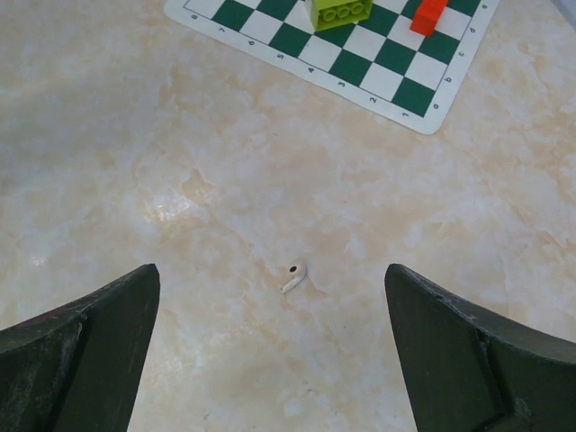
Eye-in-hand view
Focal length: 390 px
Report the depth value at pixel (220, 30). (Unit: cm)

43.5cm

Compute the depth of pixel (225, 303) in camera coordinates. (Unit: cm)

34.8cm

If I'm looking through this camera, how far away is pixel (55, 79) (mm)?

414mm

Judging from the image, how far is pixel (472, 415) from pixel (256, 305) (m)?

0.276m

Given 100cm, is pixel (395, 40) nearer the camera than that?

yes

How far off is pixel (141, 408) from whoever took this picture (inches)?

12.7in

